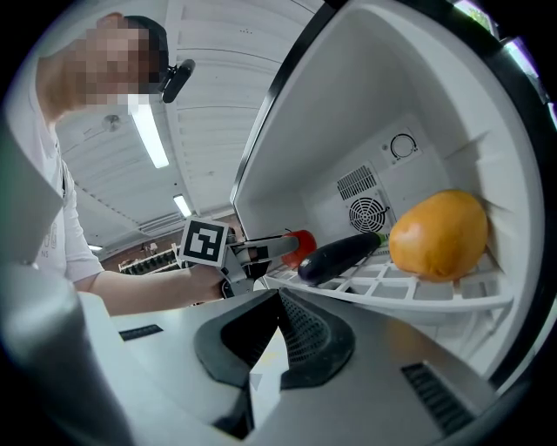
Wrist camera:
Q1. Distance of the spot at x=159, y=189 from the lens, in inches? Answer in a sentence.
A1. The spot at x=159, y=189 has a depth from the camera of 85.4 inches.

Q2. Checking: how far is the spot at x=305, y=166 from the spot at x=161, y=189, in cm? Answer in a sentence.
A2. The distance from the spot at x=305, y=166 to the spot at x=161, y=189 is 325.7 centimeters.

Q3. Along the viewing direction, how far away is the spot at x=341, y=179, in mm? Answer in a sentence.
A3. The distance from the camera to the spot at x=341, y=179 is 279 millimeters.

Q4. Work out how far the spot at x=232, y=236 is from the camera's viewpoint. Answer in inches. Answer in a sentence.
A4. From where the picture was taken, the spot at x=232, y=236 is about 8.7 inches away.

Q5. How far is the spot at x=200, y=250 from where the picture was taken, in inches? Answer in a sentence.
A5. From the lens, the spot at x=200, y=250 is about 6.7 inches away.

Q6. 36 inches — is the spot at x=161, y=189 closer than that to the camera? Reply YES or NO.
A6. NO

